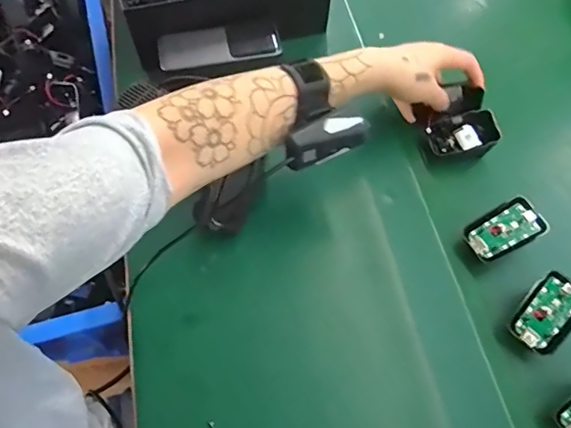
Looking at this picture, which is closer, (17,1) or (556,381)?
(556,381)

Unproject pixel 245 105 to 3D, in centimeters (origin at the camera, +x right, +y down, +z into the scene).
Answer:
(-2.9, -8.0, 34.5)

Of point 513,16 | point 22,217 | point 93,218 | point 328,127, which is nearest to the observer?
point 22,217

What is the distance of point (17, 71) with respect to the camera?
0.530 metres

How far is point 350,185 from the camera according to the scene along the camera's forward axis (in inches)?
21.66

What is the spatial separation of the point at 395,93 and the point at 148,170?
10.39 inches

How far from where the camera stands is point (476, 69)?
1.609 feet

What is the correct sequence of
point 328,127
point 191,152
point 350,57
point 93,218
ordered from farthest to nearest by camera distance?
point 350,57 → point 328,127 → point 191,152 → point 93,218

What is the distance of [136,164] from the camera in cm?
28.7

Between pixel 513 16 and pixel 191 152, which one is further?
pixel 513 16

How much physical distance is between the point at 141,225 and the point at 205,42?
0.284 meters

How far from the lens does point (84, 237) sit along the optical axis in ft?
0.824

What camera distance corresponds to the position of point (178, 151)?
32.6 centimetres

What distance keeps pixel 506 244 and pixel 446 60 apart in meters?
0.191

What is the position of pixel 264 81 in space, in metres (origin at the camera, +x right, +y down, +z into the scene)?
(-0.016, -0.103, 0.363)

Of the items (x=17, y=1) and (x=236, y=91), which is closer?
(x=236, y=91)

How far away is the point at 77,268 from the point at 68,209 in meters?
0.042

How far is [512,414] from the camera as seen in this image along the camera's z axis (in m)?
0.405

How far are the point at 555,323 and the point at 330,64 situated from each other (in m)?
0.295

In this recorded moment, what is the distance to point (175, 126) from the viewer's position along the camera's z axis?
1.047 ft

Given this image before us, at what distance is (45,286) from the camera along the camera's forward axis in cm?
24.1

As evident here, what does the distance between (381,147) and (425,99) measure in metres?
0.087

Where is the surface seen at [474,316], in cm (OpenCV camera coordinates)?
(18.4, 10.0, 45.4)
